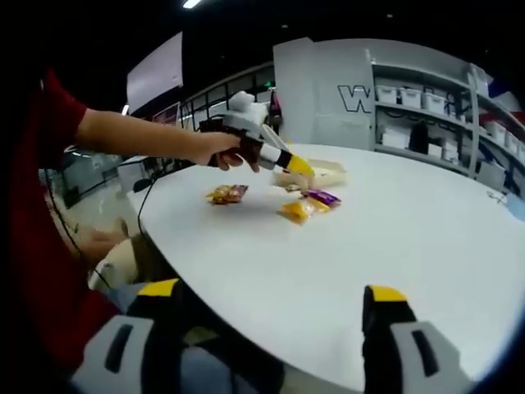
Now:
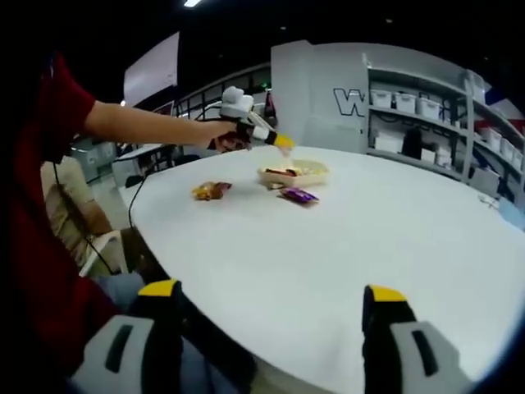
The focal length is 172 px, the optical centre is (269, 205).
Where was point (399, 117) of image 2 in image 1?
[404, 113]
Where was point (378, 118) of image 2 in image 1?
[384, 114]
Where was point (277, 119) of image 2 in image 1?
[283, 118]
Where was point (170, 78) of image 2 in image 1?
[175, 79]
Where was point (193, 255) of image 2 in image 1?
[217, 267]
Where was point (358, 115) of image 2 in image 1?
[364, 111]
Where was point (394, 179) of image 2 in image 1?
[407, 176]
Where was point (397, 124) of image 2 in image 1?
[403, 119]
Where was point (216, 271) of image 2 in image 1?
[246, 284]
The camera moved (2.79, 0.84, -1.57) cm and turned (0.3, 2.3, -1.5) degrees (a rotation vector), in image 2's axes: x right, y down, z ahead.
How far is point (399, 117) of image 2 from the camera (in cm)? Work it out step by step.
Same point in image 1: (404, 113)
Lens distortion: too large to triangulate
Depth ≈ 152.4 cm
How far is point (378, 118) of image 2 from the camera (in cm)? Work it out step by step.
Same point in image 1: (384, 114)
Lens distortion: too large to triangulate
Depth ≈ 174.9 cm
